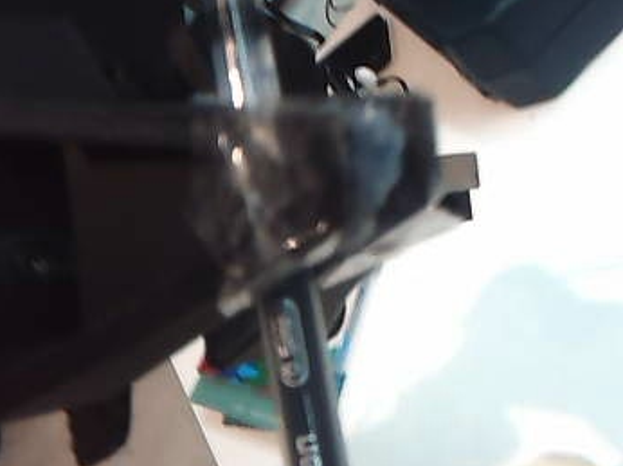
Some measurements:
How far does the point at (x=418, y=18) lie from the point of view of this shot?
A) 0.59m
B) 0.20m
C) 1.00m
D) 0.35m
A
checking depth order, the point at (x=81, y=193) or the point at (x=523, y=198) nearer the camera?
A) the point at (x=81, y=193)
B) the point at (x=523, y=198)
A
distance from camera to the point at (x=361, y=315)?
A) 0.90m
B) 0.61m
B
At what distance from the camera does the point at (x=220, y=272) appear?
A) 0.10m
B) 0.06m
A
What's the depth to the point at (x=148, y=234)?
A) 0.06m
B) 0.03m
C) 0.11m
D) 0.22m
C
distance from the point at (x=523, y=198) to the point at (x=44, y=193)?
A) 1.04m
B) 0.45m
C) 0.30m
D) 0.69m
B
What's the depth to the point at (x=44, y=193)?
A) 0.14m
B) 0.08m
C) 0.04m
A
